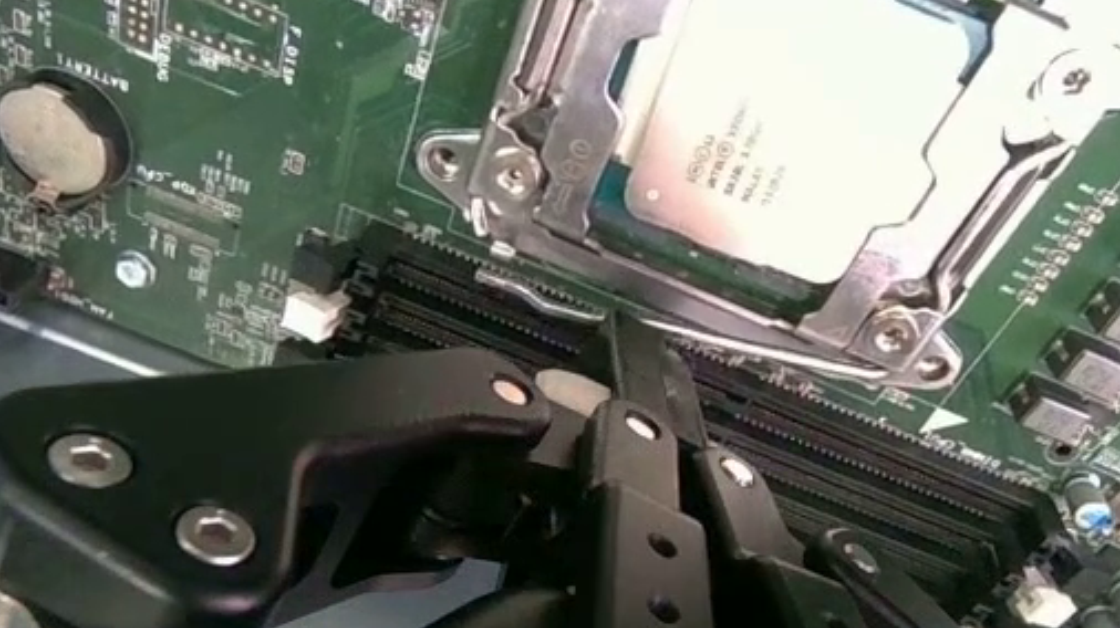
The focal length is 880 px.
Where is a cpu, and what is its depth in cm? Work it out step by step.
Location: (797, 120)
Edges: (664, 69), (929, 170)
Size in the image = sqrt((929 - 664)^2 + (170 - 69)^2) = 284 px
True size: about 4.3 cm
Depth = focal length * true size / size in the image = 880 * 4.3 / 284 = 13.3 cm
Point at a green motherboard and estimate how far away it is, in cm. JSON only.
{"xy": [242, 23], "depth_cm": 14.4}
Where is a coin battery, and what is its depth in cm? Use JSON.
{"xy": [65, 138], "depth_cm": 15.4}
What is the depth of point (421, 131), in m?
0.150
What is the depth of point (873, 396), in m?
0.167
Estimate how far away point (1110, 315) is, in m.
0.144
